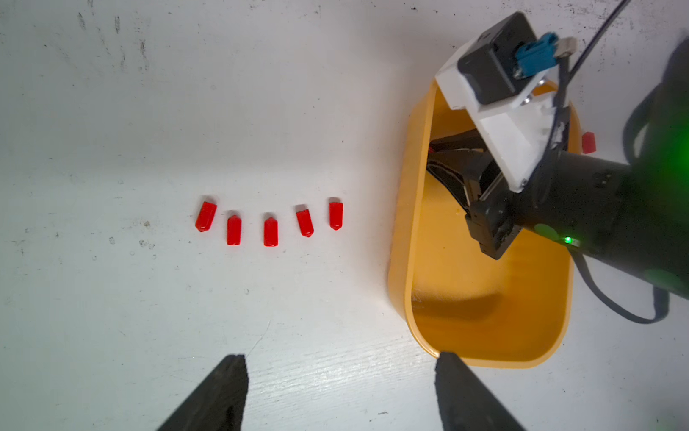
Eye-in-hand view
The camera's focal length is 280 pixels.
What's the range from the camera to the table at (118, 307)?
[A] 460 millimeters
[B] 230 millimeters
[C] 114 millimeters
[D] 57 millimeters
[B]
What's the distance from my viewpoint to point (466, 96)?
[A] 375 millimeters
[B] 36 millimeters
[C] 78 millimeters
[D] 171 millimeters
[D]
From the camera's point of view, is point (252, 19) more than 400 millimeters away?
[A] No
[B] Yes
[A]
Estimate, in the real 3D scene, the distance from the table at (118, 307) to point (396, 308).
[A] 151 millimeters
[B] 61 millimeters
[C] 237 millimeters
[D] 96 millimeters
[C]
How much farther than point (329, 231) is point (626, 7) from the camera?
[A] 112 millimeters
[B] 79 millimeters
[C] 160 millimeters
[A]
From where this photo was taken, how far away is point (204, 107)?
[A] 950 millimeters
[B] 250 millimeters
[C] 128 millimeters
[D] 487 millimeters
[B]
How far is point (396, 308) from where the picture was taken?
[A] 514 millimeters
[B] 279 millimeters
[B]
